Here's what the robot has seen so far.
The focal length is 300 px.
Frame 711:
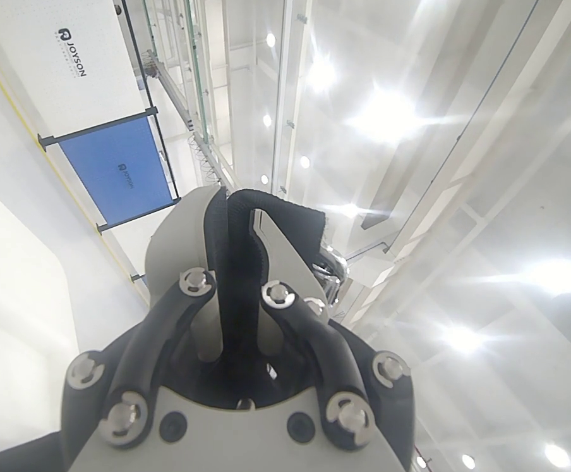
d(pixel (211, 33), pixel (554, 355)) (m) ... 8.73
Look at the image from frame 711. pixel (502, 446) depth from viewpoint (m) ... 5.72
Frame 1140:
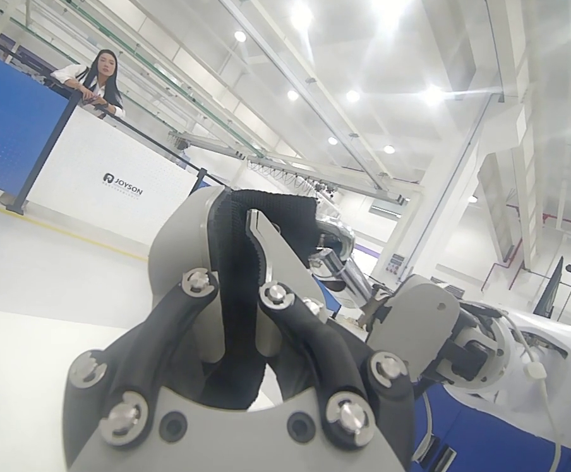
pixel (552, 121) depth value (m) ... 4.97
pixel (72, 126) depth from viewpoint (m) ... 2.31
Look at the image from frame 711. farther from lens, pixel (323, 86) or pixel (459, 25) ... pixel (323, 86)
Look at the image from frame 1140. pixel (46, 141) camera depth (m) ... 2.22
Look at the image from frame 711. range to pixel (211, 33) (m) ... 6.82
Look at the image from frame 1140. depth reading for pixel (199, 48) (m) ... 6.17
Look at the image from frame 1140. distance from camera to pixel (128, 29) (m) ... 6.15
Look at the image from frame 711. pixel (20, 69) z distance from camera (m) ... 2.08
